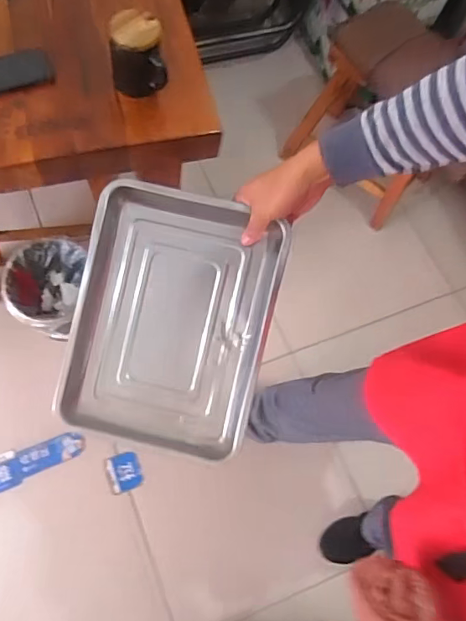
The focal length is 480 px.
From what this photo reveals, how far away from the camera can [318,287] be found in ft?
5.92

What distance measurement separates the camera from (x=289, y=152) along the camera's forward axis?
1.88 metres

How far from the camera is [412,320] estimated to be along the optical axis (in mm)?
1777

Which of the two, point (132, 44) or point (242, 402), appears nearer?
point (242, 402)

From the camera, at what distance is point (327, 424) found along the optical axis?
3.564 ft

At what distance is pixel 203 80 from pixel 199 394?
625 millimetres

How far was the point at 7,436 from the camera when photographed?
1.50 meters

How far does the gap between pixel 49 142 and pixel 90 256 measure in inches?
11.83

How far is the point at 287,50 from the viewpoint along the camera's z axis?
2.08m

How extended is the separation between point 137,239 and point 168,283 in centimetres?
7.7

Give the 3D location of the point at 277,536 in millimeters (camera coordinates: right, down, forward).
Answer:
(111, 638, 1385)

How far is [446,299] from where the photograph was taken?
1.82 m

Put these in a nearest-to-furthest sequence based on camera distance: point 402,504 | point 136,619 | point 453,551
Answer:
point 453,551 → point 402,504 → point 136,619

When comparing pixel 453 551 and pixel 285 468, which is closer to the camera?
pixel 453 551

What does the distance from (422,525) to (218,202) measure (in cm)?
51.2

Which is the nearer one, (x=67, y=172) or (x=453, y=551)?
(x=453, y=551)

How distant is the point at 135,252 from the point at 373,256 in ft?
4.35

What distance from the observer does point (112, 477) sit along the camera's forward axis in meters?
1.36

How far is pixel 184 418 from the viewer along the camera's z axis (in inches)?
26.11

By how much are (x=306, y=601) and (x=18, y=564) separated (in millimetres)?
793

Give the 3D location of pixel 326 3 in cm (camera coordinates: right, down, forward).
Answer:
(34.5, -121.0, 196.1)

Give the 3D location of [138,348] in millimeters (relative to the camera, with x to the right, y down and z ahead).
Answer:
(-141, 54, 678)

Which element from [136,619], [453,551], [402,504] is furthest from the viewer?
[136,619]
